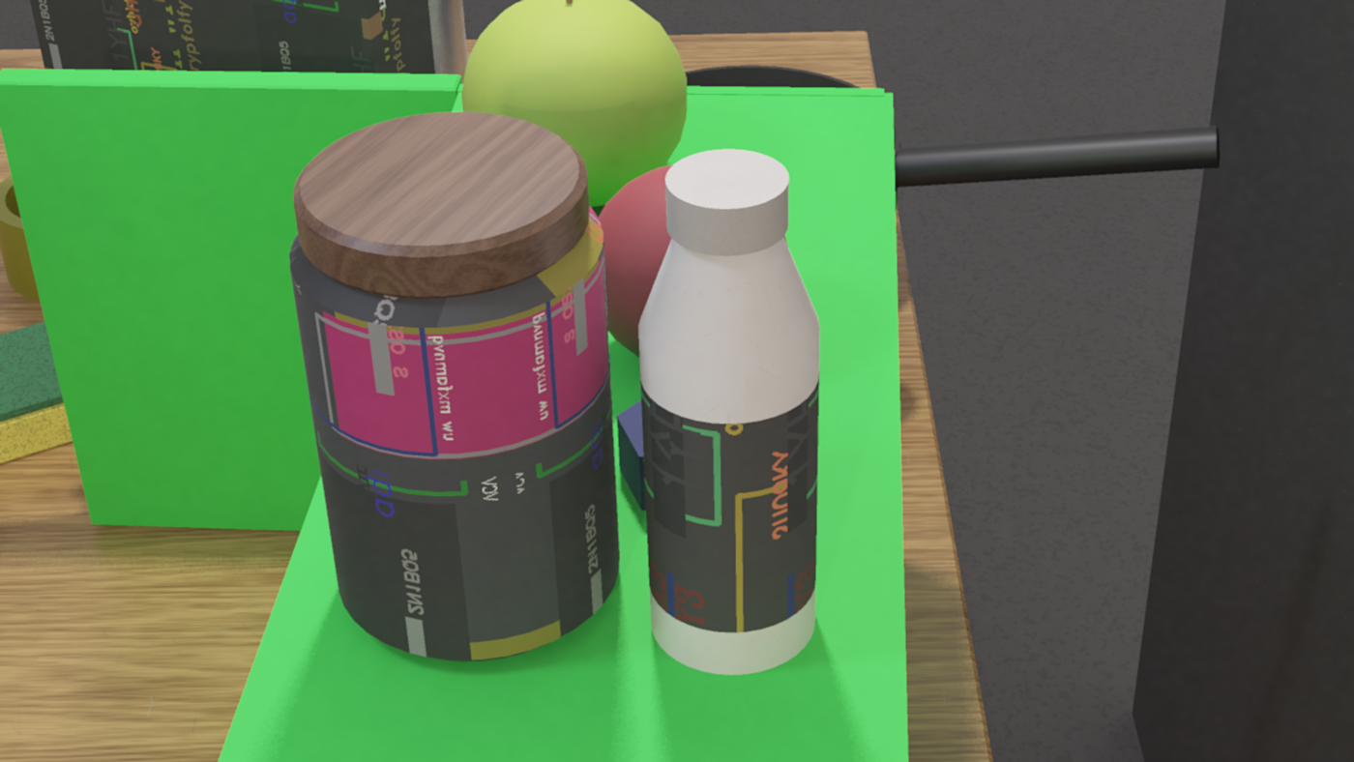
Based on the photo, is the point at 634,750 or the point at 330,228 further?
the point at 634,750

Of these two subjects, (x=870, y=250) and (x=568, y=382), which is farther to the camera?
(x=870, y=250)

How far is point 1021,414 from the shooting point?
2235 mm

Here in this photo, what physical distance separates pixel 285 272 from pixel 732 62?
57.6 cm

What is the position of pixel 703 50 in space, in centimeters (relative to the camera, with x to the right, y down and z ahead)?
(1.8, -22.9, 145.1)

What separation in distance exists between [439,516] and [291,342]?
1.405 ft

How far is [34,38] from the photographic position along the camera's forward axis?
309.6 centimetres

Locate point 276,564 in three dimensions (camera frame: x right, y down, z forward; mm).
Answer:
(-191, 87, 993)

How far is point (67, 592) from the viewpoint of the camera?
980 millimetres

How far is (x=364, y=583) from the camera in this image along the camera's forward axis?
1.851ft

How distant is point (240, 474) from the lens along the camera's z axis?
0.993 m

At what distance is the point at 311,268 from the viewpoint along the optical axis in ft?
1.714

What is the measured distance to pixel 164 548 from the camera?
3.297 feet

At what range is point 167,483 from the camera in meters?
0.999

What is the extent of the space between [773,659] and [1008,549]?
1511mm

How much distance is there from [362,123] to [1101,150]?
406 mm

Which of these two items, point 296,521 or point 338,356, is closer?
point 338,356
